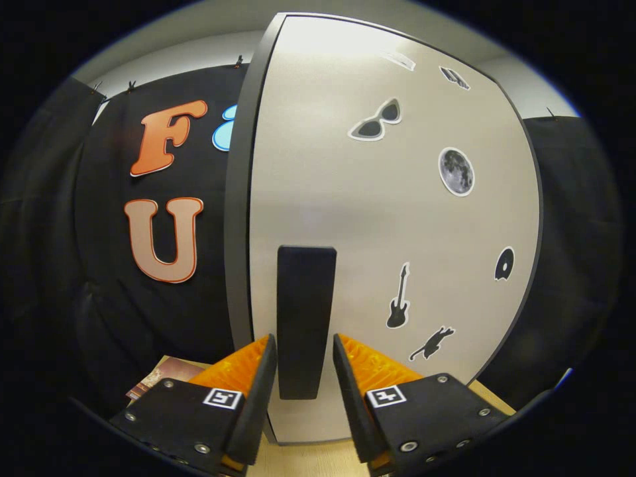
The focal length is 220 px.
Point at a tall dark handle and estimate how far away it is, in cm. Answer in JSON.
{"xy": [306, 317], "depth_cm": 11.5}
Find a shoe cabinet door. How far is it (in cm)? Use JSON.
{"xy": [406, 226], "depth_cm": 13.3}
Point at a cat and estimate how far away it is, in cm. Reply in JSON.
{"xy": [432, 344], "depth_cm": 16.1}
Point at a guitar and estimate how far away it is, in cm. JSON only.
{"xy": [397, 304], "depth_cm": 14.6}
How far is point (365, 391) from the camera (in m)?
0.068
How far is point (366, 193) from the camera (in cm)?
12.6
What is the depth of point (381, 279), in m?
0.140
